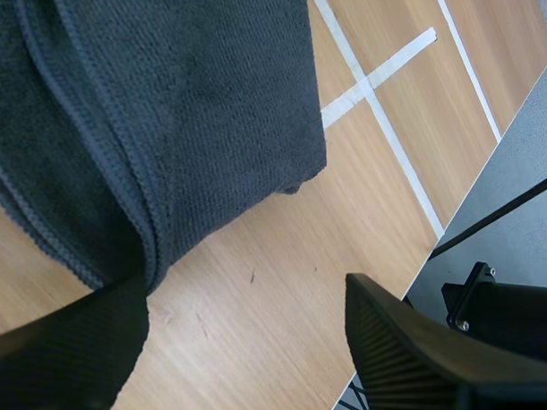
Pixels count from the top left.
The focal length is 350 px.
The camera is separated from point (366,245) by 24.4 cm.
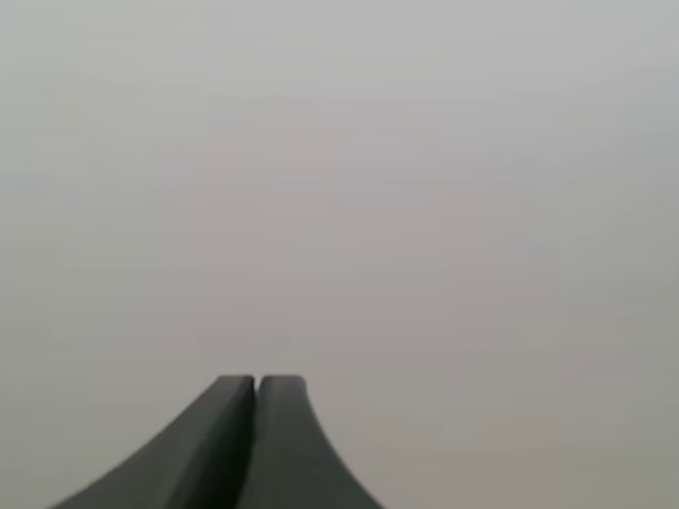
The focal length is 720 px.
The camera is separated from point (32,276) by 54.7 cm.
